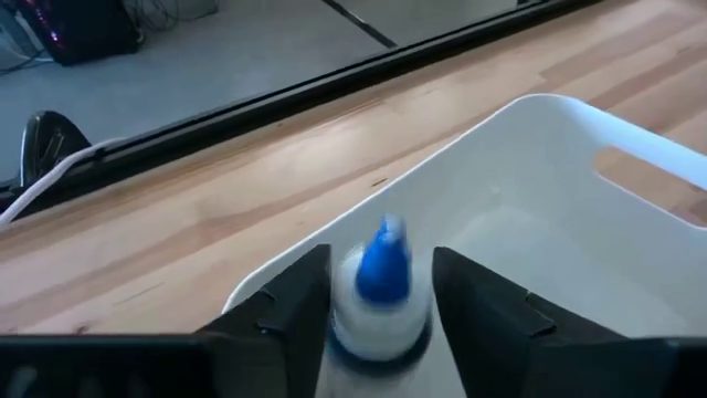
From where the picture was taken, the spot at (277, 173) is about 275 millimetres away.
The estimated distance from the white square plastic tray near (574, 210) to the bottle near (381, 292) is 165 millimetres.
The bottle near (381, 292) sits 91 millimetres from the camera.
